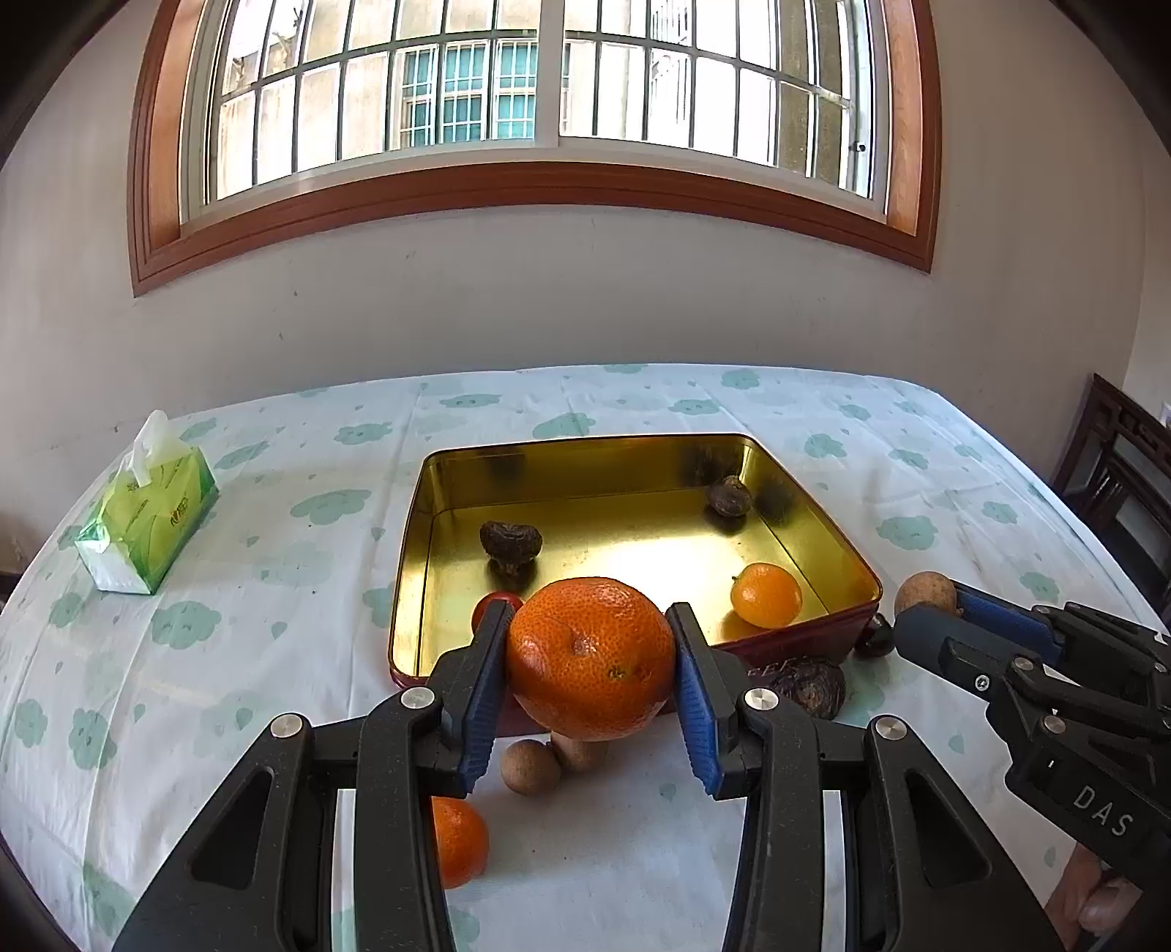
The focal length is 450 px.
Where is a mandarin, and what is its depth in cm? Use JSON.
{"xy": [591, 646], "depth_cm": 9.5}
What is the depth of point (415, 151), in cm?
55.2
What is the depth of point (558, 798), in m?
0.16
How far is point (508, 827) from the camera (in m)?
0.14
